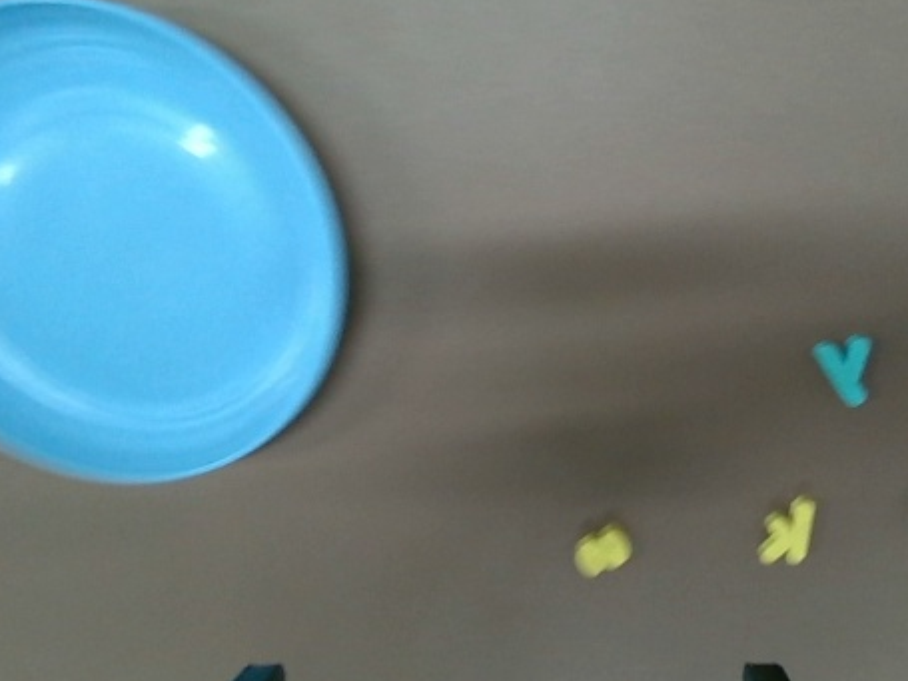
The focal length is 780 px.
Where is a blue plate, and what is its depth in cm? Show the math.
Pixel: (134, 250)
Edge pixels: (133, 10), (133, 480)
Apparent size = 480 − 10 = 470 px
True size ≈ 19.7 cm
Depth = focal length × true size / apparent size = 780 × 19.7 / 470 = 32.7 cm
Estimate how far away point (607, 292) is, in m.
0.35
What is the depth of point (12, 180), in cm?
32.1
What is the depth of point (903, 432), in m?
0.38
